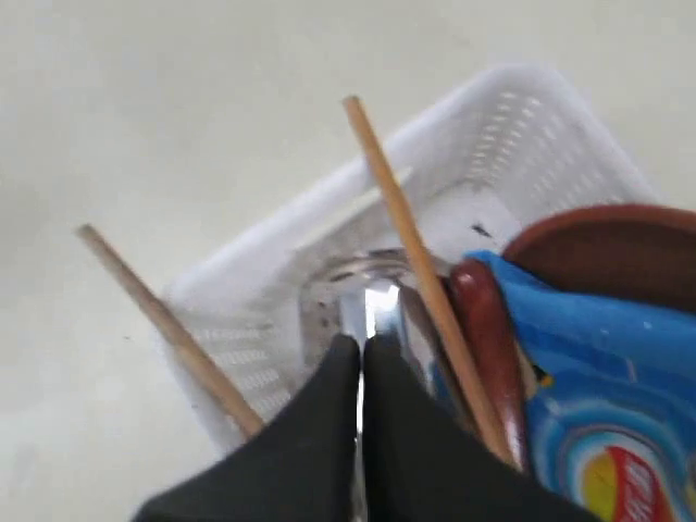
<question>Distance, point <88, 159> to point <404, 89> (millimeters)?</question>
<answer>156 millimeters</answer>
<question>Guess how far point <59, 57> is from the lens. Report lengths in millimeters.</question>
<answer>269 millimeters</answer>
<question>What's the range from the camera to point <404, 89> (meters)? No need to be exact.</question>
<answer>0.26 meters</answer>
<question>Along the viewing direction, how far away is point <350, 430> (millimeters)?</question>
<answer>80 millimeters</answer>
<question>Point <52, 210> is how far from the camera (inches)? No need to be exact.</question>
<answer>10 inches</answer>
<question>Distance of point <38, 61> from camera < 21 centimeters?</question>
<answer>no</answer>
